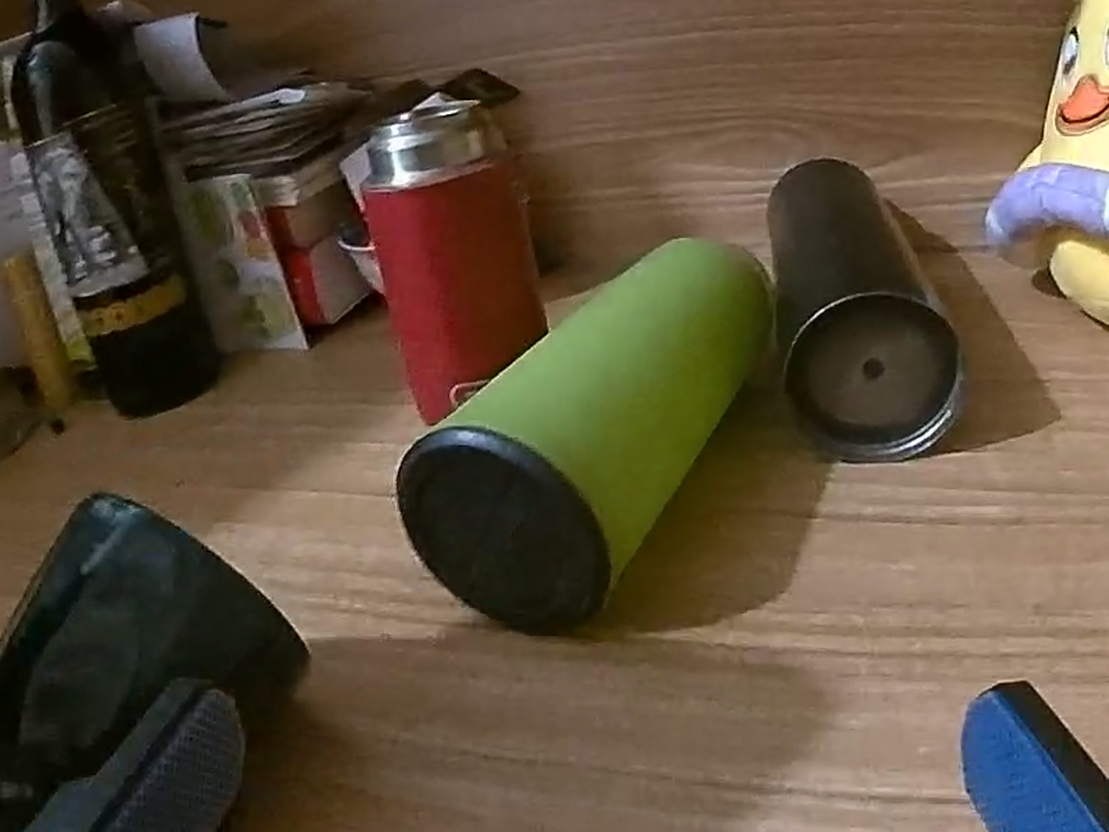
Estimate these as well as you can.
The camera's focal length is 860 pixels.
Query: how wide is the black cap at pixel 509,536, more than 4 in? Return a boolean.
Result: False
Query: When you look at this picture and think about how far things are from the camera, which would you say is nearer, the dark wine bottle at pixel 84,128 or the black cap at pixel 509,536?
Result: The black cap
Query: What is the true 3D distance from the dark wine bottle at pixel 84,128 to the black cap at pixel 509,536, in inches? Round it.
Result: About 13 in
